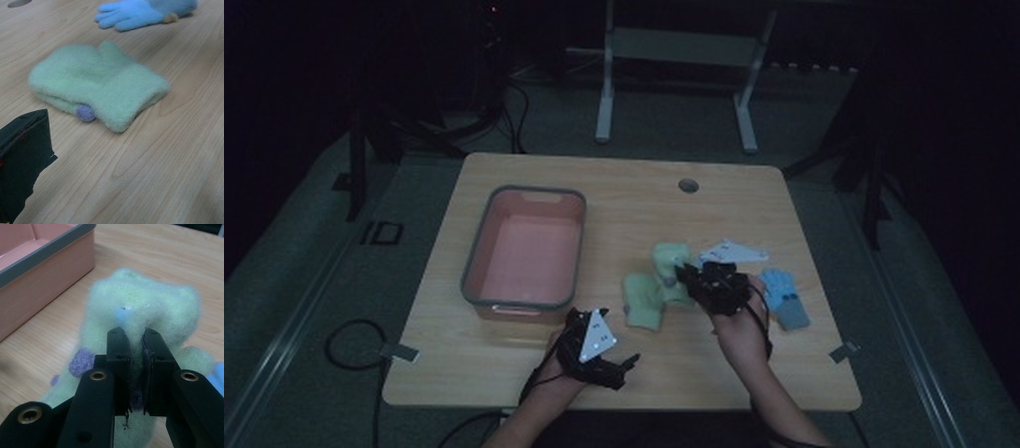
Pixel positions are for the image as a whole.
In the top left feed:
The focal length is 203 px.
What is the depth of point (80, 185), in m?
0.127
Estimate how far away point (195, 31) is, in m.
0.235
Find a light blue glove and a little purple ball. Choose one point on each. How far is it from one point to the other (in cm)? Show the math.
Light blue glove: at (140, 11), depth ≈ 26.8 cm
Little purple ball: at (85, 112), depth ≈ 15.5 cm
Gap across the image ≈ 14.3 cm
Depth gap = 26.8 − 15.5 = 11.3 cm
Total distance = √(gap across the image² + depth gap²) = √(14.3² + 11.3²) = 18.2 cm
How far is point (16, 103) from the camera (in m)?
0.189
